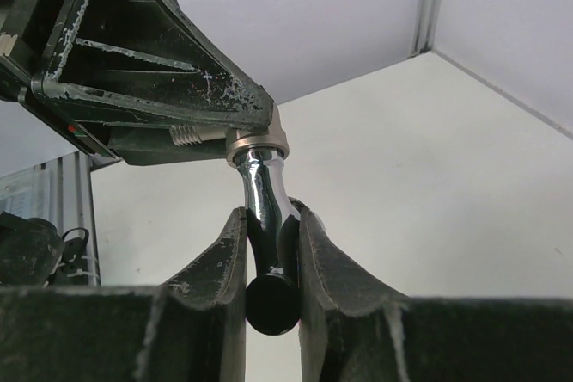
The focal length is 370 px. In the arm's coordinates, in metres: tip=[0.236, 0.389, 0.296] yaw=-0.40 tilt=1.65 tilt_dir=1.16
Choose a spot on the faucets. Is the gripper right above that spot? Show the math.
Faucets: pixel (264, 195)
Going straight down, the gripper lands at: (276, 218)
Error right in the picture ≈ -0.001 m
Error up in the picture ≈ -0.006 m (measured parallel to the ground, though from here the point appears above the landing spot)
Picture right, in the arm's axes = (cos(yaw), sin(yaw)) = (cos(-0.40), sin(-0.40)) = (0.921, -0.389)
Picture up, in the arm's axes = (-sin(yaw), cos(yaw)) = (0.389, 0.921)
Move = error right × picture right + error up × picture up = -0.001 × (0.921, -0.389) + (-0.006) × (0.389, 0.921) = (-0.003, -0.005) m
Target = tip + move = (0.236, 0.389) + (-0.003, -0.005) = (0.233, 0.384) m
Distance to move = √((-0.003)² + (-0.005)²) = 0.006 m
Lined up (within 0.02 m)? 0.006 < 0.02, so yes
